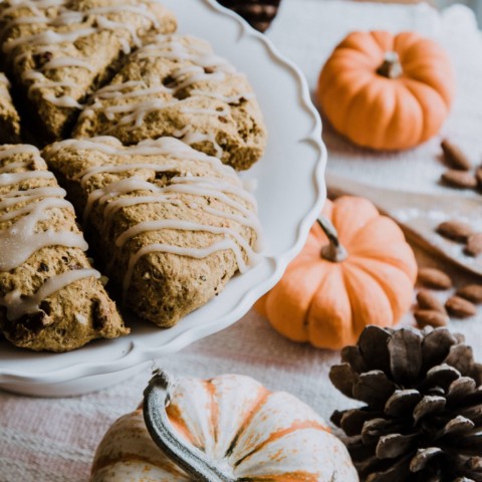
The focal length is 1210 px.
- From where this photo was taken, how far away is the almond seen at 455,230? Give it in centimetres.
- Approx. 68.3 centimetres
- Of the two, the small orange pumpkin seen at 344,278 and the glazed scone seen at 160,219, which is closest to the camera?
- The glazed scone
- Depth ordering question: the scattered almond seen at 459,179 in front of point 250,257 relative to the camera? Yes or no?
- No
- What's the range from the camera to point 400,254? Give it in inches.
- Approx. 25.7 inches
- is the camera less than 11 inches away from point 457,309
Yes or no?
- No
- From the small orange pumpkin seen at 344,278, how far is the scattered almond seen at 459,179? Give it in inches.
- Approx. 5.0 inches
